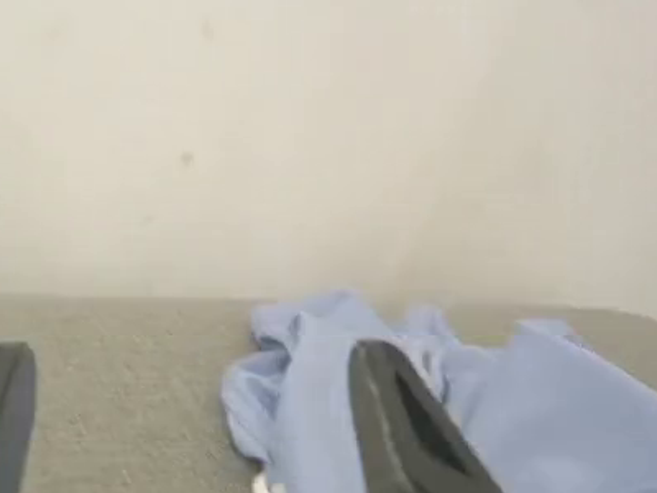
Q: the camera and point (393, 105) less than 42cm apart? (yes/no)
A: no
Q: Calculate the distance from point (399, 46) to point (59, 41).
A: roughly 23.5cm
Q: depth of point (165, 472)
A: roughly 30.4cm
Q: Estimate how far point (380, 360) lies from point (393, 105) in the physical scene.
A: roughly 51.7cm
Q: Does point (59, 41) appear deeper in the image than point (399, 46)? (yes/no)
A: no
